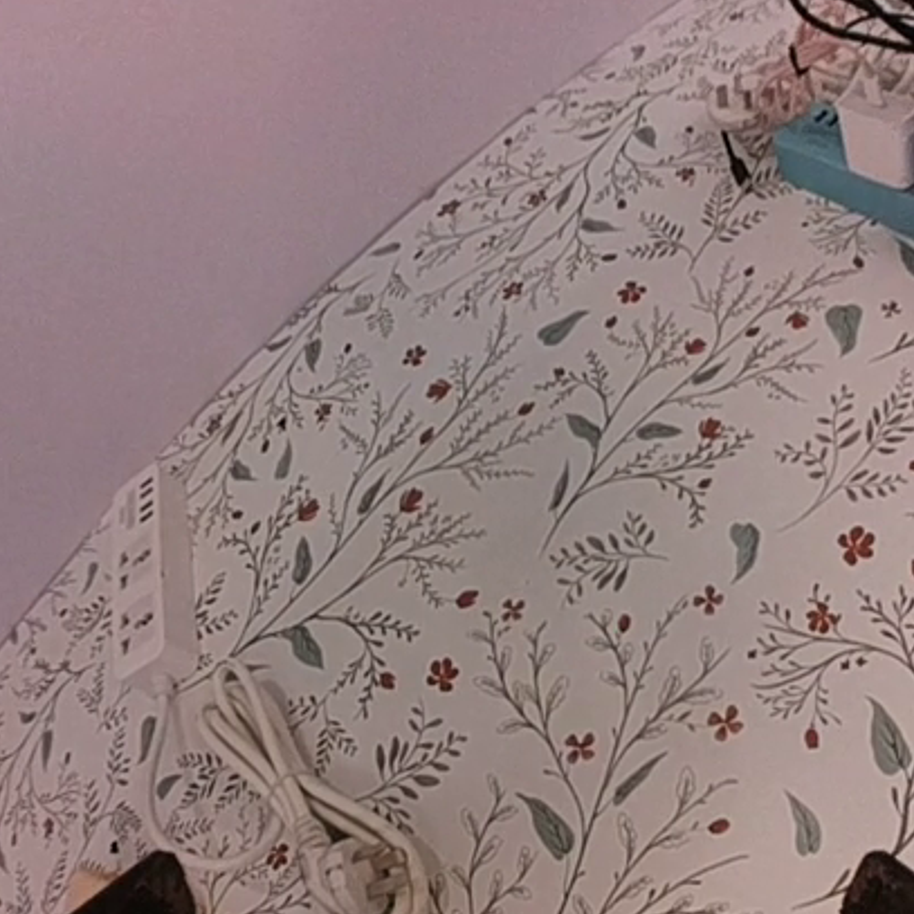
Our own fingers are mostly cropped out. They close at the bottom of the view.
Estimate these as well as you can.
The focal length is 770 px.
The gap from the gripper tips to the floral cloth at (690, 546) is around 260 mm.
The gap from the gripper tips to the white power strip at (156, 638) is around 386 mm.
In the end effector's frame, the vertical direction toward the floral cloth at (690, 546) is down.
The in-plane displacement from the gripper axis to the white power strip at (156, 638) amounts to 213 mm left and 153 mm down.
